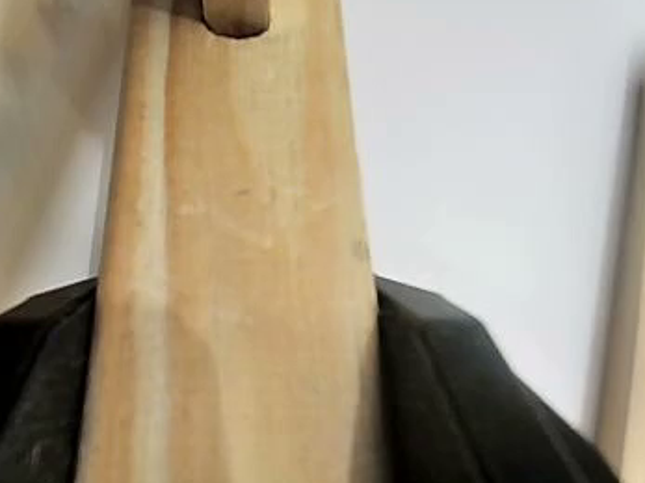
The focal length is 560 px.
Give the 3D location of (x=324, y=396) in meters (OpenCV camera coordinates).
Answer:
(0.000, 0.021, 0.076)

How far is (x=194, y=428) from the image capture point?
0.07 meters

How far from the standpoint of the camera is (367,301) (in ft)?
0.28

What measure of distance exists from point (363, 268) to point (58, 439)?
4.8cm

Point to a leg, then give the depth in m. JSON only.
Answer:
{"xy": [229, 340], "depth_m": 0.077}

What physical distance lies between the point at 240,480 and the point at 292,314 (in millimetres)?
23

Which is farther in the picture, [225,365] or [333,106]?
[333,106]

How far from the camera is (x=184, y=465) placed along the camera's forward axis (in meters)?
0.07

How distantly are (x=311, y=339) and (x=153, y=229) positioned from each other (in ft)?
0.10

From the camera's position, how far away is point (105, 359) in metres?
0.07

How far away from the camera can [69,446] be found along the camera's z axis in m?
0.07

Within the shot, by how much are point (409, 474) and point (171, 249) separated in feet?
0.15

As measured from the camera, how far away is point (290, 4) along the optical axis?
10.7 cm

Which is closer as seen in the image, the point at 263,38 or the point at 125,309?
the point at 125,309

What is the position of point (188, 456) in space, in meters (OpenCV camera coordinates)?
(-0.017, 0.027, 0.070)

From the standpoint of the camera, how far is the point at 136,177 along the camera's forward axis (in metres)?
0.09

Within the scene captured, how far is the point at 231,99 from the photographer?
96 mm
